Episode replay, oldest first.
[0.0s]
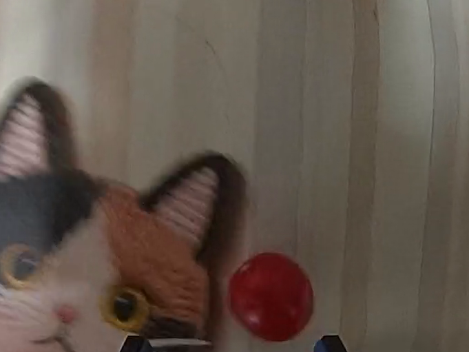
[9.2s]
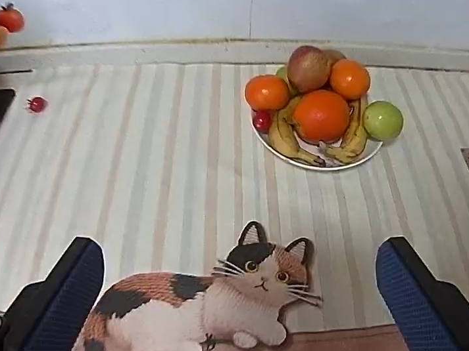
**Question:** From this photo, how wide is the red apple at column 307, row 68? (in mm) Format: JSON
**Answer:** {"answer_mm": 62}

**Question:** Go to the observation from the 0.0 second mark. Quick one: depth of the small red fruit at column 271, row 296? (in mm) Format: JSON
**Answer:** {"answer_mm": 147}

